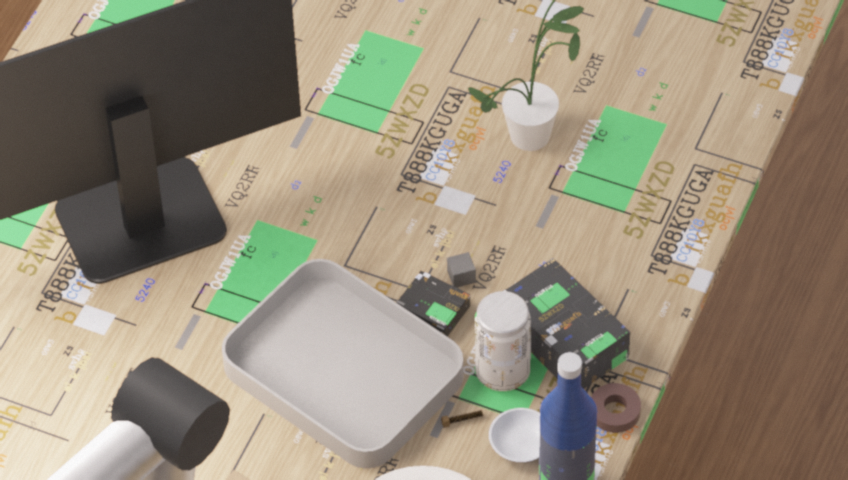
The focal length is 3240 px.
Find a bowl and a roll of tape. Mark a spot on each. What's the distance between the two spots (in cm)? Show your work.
Bowl: pixel (516, 434), depth ~ 448.3 cm
Roll of tape: pixel (621, 397), depth ~ 450.2 cm
Offset in the image plane ~ 15.5 cm
Depth offset = 450.2 - 448.3 = 1.9 cm
Straight-line distance = sqrt(offset in the image plane**2 + depth offset**2) = sqrt(15.5**2 + 1.9**2) = 15.6 cm
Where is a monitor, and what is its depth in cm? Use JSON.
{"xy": [141, 125], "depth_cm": 451.0}
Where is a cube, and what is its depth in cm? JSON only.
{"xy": [461, 270], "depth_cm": 461.7}
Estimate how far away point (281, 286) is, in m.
4.596
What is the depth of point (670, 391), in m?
5.397
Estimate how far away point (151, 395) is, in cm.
393.8
